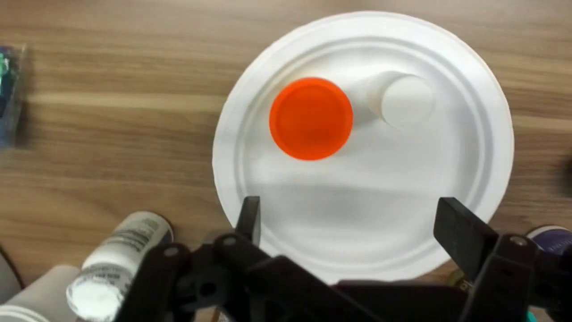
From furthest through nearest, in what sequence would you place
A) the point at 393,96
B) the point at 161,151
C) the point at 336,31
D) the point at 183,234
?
the point at 183,234 → the point at 161,151 → the point at 336,31 → the point at 393,96

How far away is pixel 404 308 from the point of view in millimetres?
86

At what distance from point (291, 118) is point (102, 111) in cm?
15.7

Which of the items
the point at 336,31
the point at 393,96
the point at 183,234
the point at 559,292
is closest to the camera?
the point at 559,292

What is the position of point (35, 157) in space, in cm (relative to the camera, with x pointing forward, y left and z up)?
(27.0, 20.8, 0.5)

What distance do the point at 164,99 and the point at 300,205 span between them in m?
0.136

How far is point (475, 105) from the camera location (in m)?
0.228

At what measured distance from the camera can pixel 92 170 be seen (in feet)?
0.895

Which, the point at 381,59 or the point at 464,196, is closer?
the point at 381,59

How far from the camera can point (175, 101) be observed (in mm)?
250

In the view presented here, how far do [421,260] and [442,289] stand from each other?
19.4 cm

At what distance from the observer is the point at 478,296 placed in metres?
0.081

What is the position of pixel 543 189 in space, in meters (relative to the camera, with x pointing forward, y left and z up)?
(0.265, -0.206, -0.021)

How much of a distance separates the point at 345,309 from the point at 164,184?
233 mm

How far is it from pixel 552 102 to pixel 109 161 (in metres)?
0.344

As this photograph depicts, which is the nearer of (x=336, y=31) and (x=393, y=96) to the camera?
(x=393, y=96)

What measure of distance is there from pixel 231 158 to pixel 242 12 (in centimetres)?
10.3

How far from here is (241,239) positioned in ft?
0.380

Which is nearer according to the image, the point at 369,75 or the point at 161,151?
the point at 369,75

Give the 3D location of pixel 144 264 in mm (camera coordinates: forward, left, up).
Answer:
(101, 44, -31)

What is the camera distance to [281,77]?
233 mm

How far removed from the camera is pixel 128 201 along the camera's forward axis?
0.282 meters

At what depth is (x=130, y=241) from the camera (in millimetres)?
242
